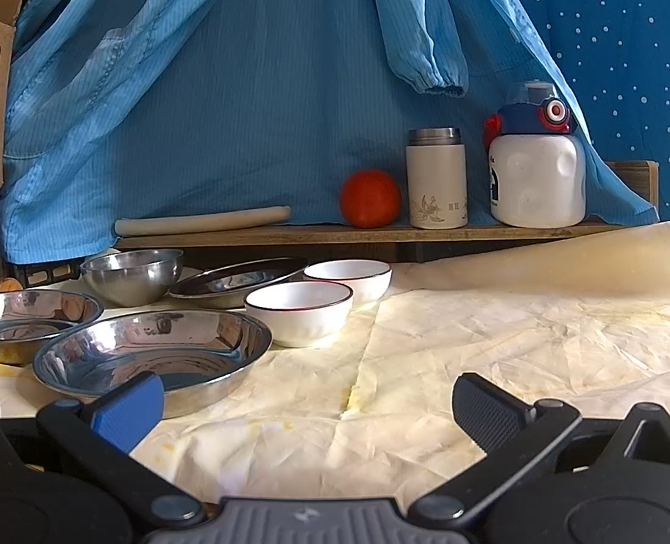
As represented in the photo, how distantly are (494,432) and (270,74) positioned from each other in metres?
0.541

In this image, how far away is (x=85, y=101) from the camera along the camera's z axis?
15.94 inches

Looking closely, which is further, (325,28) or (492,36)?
(325,28)

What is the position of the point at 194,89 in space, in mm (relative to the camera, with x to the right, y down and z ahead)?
(-184, -243, 543)

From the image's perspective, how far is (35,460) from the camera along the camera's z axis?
0.235ft

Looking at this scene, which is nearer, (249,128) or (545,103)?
(545,103)

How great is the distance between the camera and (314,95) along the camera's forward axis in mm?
532

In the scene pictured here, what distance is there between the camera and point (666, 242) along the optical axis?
0.337 metres

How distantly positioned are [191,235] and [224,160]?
0.358 feet

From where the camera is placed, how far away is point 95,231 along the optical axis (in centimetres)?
51.8

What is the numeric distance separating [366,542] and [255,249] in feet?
1.668

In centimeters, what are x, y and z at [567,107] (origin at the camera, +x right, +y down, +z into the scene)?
(22.4, -15.5, 37.0)

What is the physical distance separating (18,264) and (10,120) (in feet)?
0.549

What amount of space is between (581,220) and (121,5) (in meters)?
0.561

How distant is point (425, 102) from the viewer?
1.535ft

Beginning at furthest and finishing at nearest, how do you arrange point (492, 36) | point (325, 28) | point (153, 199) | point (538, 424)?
point (153, 199) > point (325, 28) > point (492, 36) > point (538, 424)

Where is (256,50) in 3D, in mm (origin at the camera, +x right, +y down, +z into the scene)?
(-100, -291, 536)

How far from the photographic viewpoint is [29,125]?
386 millimetres

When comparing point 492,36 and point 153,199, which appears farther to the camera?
point 153,199

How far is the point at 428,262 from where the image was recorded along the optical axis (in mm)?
459

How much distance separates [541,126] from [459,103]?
10.5cm

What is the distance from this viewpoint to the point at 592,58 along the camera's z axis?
45.1 cm

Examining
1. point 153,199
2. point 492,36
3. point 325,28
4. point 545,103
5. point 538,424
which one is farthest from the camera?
point 153,199
